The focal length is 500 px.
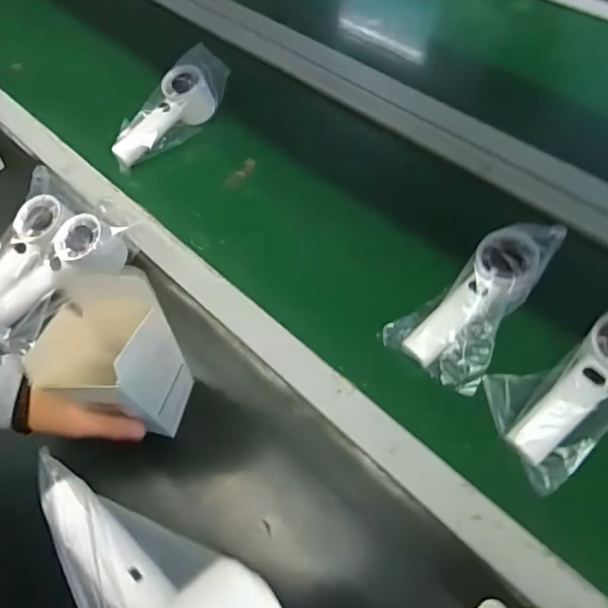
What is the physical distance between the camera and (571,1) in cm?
80.7

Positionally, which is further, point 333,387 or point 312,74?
point 312,74

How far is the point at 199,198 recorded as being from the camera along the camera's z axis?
644mm

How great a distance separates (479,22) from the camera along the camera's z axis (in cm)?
89.0

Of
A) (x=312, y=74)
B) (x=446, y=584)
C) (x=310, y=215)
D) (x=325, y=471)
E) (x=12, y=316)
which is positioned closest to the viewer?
(x=446, y=584)

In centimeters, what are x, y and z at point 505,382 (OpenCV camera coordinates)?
(19.2, 7.4, 47.6)

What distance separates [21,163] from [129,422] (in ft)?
1.604

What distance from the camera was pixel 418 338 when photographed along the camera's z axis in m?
0.494

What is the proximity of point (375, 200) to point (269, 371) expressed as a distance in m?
0.274

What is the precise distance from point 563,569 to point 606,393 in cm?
14.7

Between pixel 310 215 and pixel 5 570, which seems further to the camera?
pixel 310 215

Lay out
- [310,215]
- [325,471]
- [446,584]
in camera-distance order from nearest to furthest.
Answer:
[446,584] < [325,471] < [310,215]

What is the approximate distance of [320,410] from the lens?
0.483 m

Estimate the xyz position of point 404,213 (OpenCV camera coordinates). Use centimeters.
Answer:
(12.6, -11.4, 63.0)

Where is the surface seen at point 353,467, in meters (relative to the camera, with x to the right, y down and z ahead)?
(0.046, 0.150, 0.458)

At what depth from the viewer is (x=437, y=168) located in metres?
0.646

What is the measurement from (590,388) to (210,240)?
16.77 inches

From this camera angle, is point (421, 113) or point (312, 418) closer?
point (312, 418)

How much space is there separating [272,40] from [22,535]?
0.763 meters

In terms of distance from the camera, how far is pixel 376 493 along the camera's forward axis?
44.4cm

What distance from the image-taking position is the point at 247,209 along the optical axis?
0.636m

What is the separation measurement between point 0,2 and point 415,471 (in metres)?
1.138

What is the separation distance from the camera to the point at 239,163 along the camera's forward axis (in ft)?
2.216
